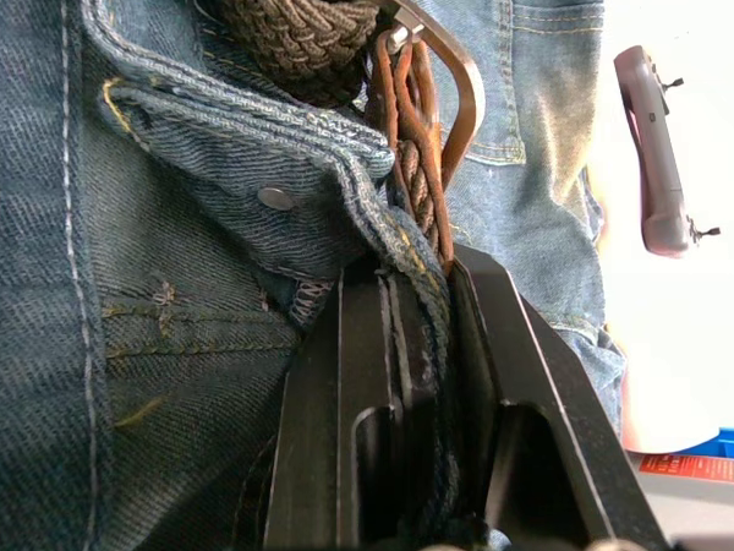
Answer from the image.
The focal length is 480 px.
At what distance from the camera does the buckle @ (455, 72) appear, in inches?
3.7 inches.

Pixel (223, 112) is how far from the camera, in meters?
0.069 meters.

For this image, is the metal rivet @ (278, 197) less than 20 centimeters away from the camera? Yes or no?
Yes.

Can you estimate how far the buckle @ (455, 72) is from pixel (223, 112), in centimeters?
4.9 centimeters.

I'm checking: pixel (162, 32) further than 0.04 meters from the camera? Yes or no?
Yes.

